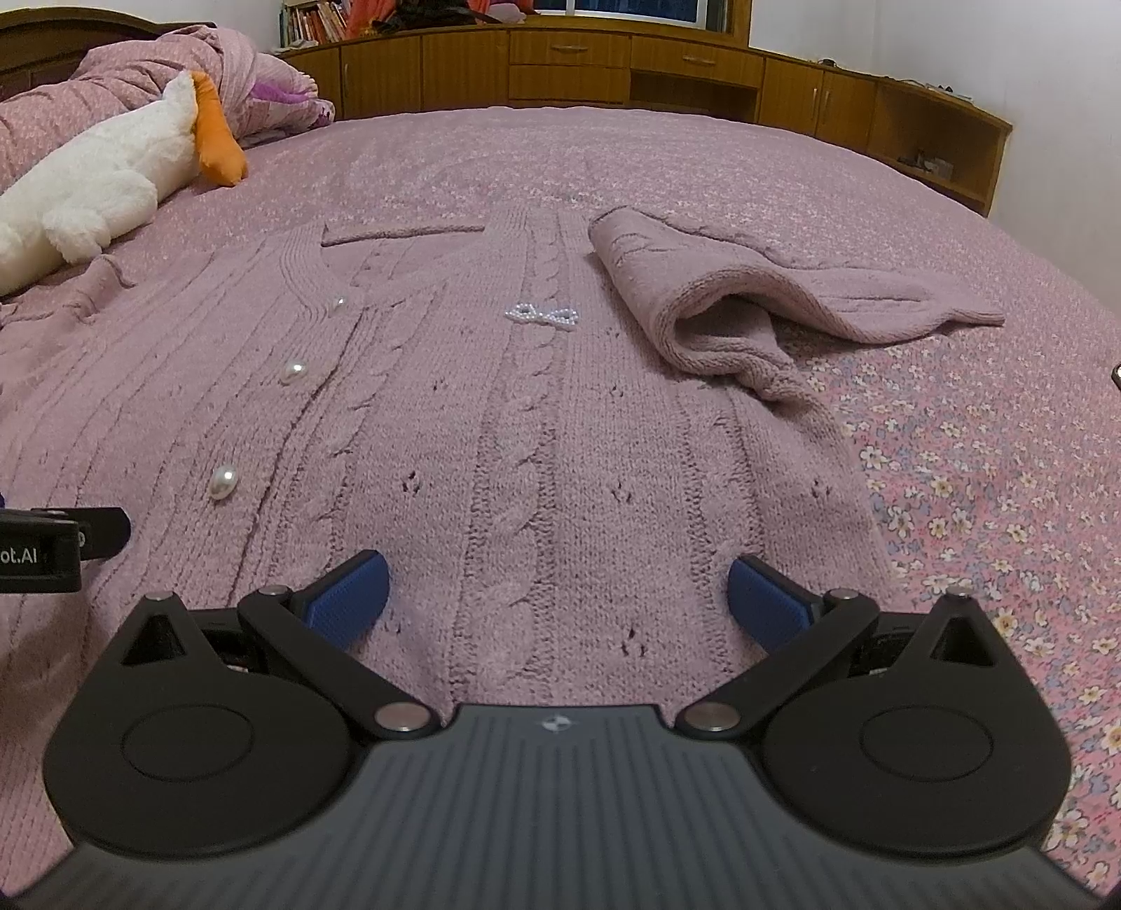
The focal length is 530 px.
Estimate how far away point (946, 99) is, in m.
1.28
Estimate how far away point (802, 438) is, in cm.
18.4
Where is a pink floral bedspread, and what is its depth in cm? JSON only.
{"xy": [981, 491], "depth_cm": 16.2}
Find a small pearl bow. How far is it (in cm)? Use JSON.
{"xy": [541, 316], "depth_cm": 24.0}
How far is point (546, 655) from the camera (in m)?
0.12
